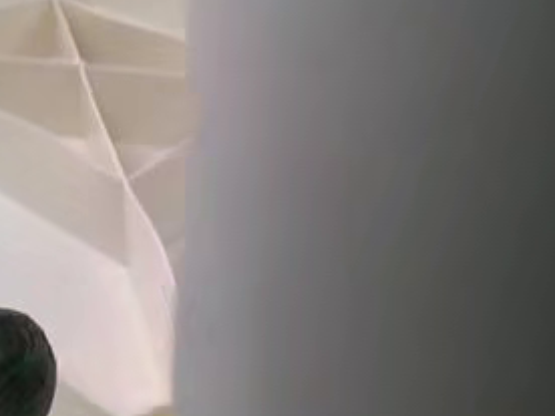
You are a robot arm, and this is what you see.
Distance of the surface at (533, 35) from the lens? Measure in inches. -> 2.1 inches
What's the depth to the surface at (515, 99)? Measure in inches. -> 2.0 inches
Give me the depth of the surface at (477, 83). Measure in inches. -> 2.1 inches
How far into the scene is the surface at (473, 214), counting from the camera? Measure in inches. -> 2.0 inches
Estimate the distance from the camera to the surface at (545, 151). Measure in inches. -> 2.3 inches
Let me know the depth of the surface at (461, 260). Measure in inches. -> 2.0 inches
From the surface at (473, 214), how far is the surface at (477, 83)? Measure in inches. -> 0.4 inches
